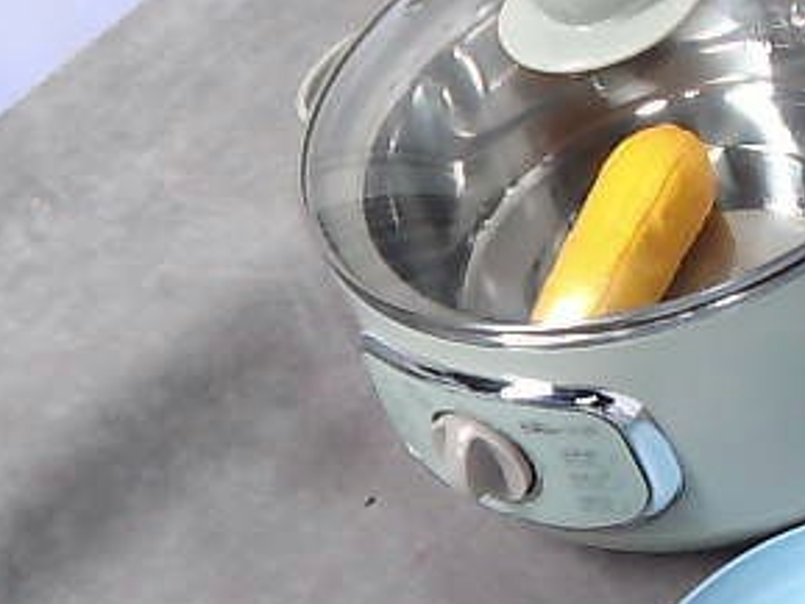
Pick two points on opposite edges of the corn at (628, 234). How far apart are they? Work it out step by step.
True span ≈ 4.4 cm
Opposite edges: (581, 211), (683, 262)
Span in pixels = √((683 - 581)² + (262 - 211)²) = 114 px
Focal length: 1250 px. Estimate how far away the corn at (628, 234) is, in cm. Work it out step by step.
Distance from the camera = focal length × true span / span in pixels = 1250 × 4.4 / 114 = 48.2 cm
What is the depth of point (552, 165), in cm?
52.0
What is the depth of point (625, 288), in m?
0.458
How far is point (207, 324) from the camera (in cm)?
64.6
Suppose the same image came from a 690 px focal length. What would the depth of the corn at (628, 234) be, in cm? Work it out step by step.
Distance from the camera = focal length × true span / span in pixels = 690 × 4.4 / 114 = 26.6 cm
